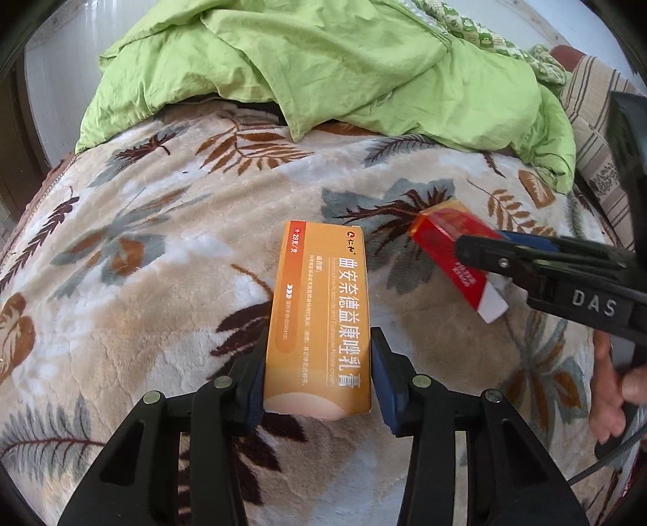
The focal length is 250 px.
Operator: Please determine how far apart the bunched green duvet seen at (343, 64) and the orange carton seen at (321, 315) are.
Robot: around 305 mm
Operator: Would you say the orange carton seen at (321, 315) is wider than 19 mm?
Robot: yes
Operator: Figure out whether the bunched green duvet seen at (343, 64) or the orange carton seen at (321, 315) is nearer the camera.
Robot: the orange carton
